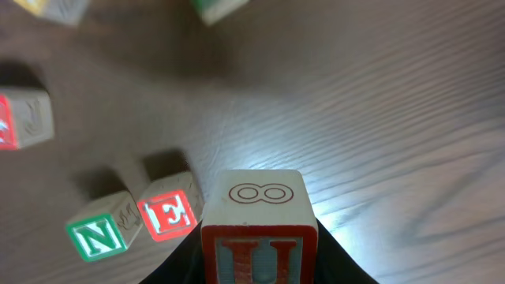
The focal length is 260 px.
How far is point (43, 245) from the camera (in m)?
0.189
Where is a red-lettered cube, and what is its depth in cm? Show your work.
Position in the image: (170, 202)
Edges: (143, 217), (201, 197)
Span in pixels = sqrt((201 - 143)**2 + (217 - 197)**2) = 61 px
Physical span ~ 3.8 cm
Depth = focal length * physical span / span in pixels = 260 * 3.8 / 61 = 16.2 cm
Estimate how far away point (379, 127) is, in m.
0.180
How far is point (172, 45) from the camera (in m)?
0.158
